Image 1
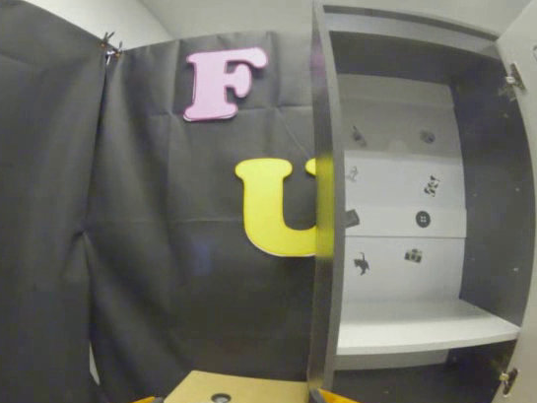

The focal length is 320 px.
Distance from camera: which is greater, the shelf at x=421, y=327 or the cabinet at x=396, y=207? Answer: It would be the cabinet.
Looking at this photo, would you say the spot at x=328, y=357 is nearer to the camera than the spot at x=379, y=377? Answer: yes
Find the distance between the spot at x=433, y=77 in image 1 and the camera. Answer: 0.670 m.
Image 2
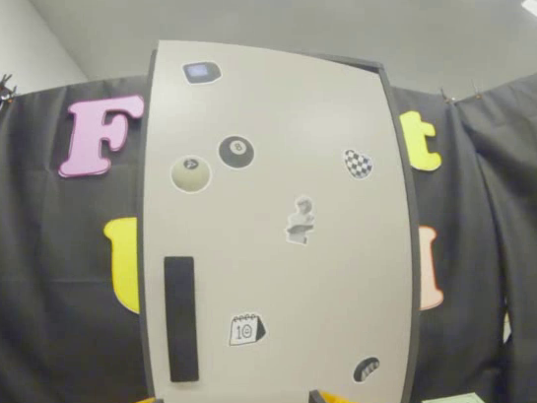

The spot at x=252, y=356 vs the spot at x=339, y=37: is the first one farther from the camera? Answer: no
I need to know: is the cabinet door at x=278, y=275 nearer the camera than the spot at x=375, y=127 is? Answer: yes
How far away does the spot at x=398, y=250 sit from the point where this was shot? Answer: It's about 0.415 m away.
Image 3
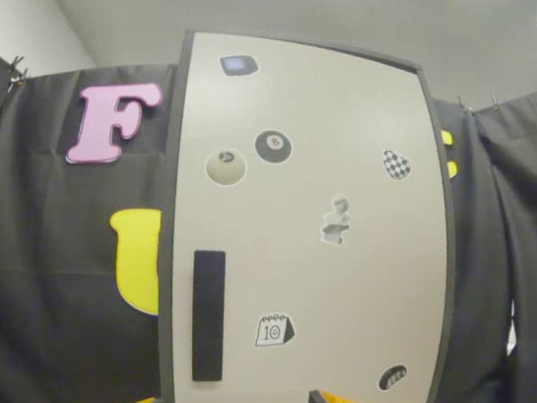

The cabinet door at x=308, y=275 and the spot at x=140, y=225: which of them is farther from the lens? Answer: the spot at x=140, y=225
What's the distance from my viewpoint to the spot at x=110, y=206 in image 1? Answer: It's roughly 0.958 m from the lens.
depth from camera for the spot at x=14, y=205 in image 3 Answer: Roughly 0.743 m from the viewpoint.
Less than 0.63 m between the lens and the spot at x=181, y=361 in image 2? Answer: yes
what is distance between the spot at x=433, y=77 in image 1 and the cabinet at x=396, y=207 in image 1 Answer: Approximately 0.402 m.
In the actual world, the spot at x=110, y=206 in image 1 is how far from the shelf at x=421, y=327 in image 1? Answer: ~0.972 m
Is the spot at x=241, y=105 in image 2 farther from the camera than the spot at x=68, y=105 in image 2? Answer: no
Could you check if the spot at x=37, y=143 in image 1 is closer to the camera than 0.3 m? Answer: no
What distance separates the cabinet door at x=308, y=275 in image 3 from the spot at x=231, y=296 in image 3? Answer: 0.086 m
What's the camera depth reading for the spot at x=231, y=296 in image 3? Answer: About 0.304 m.
